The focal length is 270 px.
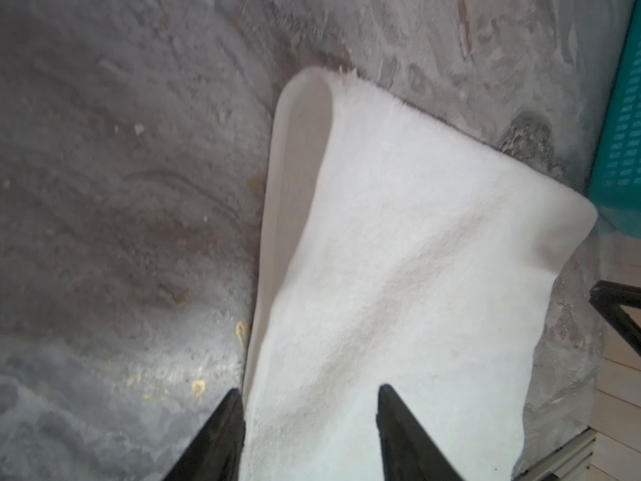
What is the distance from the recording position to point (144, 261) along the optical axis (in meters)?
0.114

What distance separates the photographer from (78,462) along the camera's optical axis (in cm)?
10.9

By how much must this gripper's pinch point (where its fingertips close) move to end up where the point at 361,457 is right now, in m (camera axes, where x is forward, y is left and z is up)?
(0.085, -0.032, -0.083)

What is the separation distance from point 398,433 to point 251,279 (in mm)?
93

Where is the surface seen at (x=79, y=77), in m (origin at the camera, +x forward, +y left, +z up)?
(0.097, 0.088, 0.056)

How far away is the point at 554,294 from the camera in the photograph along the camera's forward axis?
0.353 meters

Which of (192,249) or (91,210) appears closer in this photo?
(91,210)

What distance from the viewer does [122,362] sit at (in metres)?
0.113

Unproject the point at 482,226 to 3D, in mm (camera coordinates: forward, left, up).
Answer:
(226, -132, 10)

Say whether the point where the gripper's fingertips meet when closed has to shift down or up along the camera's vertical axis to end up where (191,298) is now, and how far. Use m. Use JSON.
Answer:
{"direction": "up", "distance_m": 0.027}

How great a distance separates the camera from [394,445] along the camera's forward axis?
0.248 ft

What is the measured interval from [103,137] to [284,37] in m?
0.092

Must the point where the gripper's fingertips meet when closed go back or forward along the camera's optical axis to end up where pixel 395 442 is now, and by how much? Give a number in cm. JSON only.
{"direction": "back", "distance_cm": 1.9}

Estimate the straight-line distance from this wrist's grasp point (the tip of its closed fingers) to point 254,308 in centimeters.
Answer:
6.1

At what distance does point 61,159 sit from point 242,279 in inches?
3.26

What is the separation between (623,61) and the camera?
0.355 meters

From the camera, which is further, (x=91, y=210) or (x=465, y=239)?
(x=465, y=239)

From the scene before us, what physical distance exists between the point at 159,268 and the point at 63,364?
1.92 inches

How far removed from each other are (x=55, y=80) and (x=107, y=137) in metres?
0.021

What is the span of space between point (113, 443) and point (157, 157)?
0.120 metres

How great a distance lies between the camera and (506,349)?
0.278 m

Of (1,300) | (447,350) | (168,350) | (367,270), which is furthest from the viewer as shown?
(447,350)

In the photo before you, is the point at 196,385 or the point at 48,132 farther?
the point at 196,385

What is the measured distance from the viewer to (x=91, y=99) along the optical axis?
0.324 ft

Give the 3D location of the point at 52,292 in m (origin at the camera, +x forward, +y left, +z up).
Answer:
(0.099, 0.103, -0.019)

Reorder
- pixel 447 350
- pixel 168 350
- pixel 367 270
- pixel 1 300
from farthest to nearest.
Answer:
pixel 447 350 → pixel 367 270 → pixel 168 350 → pixel 1 300

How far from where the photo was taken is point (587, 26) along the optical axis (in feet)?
0.985
